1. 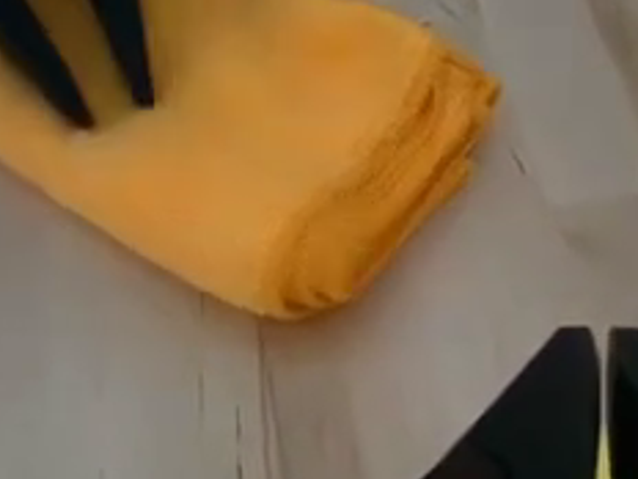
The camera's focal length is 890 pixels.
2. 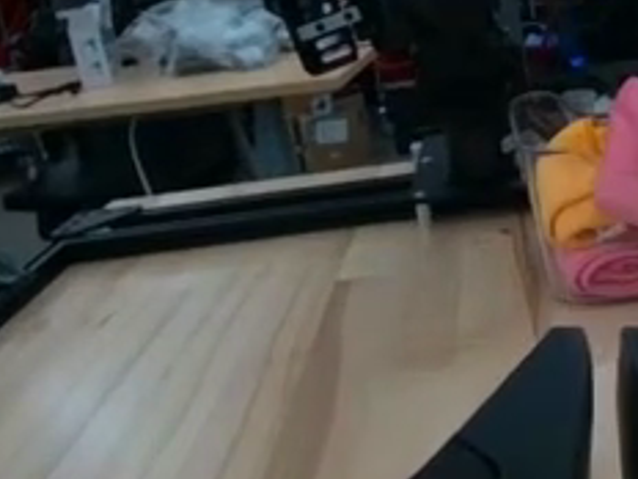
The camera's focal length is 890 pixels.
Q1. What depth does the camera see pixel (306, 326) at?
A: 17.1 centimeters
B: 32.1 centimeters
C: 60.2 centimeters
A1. C

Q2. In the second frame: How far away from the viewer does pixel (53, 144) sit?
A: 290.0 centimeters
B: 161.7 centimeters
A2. A

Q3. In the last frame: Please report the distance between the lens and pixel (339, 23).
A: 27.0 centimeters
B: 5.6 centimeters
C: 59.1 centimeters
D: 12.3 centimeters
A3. C

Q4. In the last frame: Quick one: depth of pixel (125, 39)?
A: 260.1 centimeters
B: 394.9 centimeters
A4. A

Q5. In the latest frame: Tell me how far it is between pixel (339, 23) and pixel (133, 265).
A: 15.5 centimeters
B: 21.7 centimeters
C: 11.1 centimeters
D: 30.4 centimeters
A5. D

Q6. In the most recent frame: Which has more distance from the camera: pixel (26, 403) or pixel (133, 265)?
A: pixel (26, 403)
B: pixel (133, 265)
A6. B

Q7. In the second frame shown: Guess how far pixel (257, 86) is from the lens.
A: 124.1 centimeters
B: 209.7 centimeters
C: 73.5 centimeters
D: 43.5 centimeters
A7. B

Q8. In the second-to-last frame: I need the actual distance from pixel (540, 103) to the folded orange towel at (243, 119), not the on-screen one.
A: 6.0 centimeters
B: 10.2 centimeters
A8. B

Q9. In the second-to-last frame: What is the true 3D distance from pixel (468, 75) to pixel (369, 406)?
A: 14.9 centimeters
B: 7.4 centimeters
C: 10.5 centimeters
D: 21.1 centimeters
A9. C

